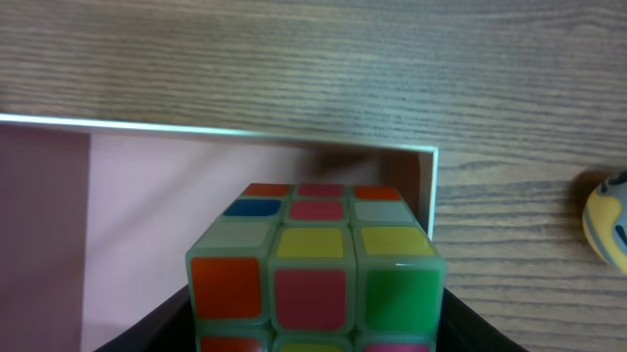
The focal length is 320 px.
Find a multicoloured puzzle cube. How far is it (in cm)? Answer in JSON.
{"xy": [316, 265], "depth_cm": 6.5}
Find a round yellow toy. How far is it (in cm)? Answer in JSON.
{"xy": [605, 205], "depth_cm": 15.2}
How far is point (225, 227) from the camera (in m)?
0.078
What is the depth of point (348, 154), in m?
0.191
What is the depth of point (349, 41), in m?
0.189
